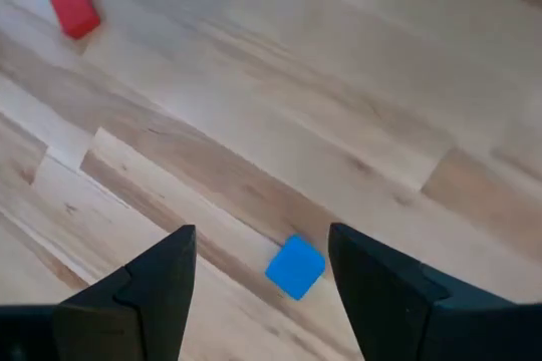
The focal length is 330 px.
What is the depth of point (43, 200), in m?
0.311
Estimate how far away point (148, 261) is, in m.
0.078
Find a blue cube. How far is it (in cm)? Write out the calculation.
Pixel: (296, 266)
Edge pixels: (280, 287), (312, 246)
Span in the image = sqrt((312 - 280)^2 + (287 - 246)^2) = 52 px
Physical span ≈ 3.6 cm
Distance from the camera = focal length * physical span / span in the image = 330 * 3.6 / 52 = 22.8 cm
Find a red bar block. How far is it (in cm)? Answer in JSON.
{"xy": [78, 16], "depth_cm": 27.7}
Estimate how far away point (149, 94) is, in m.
0.276
